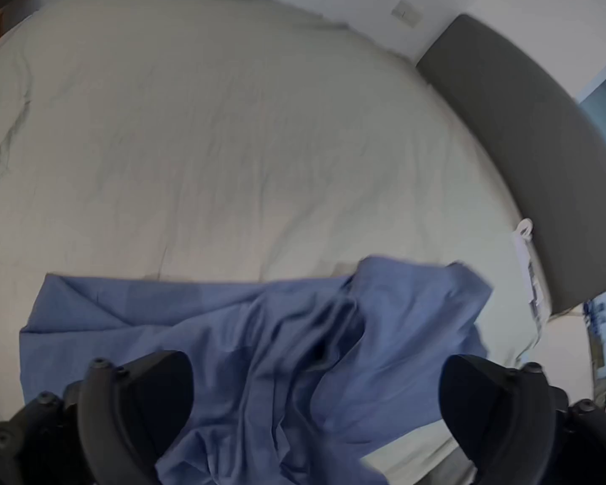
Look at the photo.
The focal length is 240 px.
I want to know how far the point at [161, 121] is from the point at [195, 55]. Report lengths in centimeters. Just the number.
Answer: 17
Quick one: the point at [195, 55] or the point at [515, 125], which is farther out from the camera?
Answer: point at [515, 125]
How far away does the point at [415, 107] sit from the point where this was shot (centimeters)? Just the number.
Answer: 58
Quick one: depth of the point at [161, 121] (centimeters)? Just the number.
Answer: 20
